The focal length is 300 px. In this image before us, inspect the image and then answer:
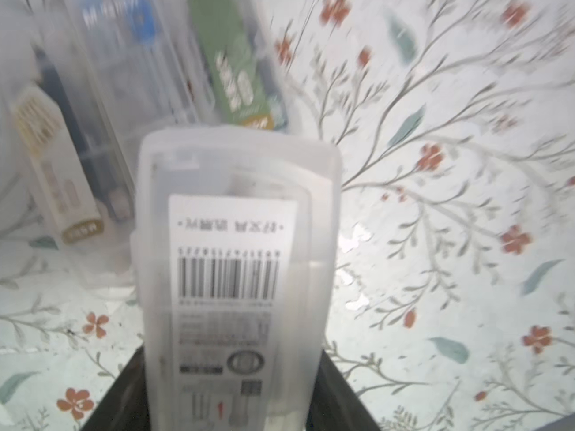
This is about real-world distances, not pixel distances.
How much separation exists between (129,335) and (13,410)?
3.11 inches

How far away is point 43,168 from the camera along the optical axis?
12.3 centimetres

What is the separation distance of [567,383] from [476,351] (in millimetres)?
65

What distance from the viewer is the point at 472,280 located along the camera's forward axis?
20.8 centimetres

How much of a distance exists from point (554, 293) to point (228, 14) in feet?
0.82

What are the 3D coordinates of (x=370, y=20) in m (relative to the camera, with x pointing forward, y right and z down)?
(0.169, 0.045, -0.103)

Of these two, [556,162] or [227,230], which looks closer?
[227,230]

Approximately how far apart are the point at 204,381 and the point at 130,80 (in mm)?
136

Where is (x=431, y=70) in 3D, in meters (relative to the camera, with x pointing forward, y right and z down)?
(0.182, 0.080, -0.078)

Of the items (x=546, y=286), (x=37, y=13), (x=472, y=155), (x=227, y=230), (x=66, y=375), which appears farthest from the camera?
(x=546, y=286)

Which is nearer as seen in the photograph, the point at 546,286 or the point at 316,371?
the point at 316,371

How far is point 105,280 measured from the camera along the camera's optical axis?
141 mm

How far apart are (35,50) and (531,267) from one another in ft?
1.02

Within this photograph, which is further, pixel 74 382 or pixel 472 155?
pixel 472 155

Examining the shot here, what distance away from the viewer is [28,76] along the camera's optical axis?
5.12 inches

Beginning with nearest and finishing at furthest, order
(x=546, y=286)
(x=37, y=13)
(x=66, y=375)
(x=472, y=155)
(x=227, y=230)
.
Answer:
(x=227, y=230) → (x=37, y=13) → (x=66, y=375) → (x=472, y=155) → (x=546, y=286)

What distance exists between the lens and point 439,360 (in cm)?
21.0

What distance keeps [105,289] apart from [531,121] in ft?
0.85

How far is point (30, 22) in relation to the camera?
127mm

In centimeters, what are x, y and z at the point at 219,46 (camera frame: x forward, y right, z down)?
(13.8, -3.5, -7.9)

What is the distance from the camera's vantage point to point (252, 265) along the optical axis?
0.06 meters

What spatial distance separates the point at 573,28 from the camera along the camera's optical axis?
197 mm

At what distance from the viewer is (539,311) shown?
0.22m
